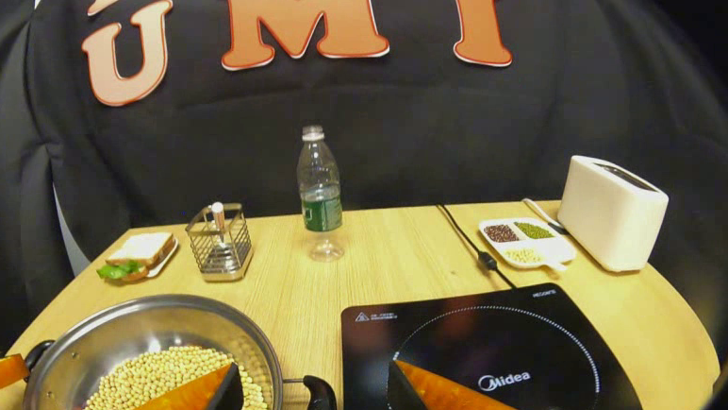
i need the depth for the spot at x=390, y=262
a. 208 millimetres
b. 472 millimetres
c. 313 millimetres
b
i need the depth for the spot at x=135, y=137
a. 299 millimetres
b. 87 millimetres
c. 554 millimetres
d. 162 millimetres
c
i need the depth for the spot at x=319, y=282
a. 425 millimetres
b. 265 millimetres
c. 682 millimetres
a
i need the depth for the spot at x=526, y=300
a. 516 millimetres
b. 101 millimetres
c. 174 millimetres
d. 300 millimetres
d
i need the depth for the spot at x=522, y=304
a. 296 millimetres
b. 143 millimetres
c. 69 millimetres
a
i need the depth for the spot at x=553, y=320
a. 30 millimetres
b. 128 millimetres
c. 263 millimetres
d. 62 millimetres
c
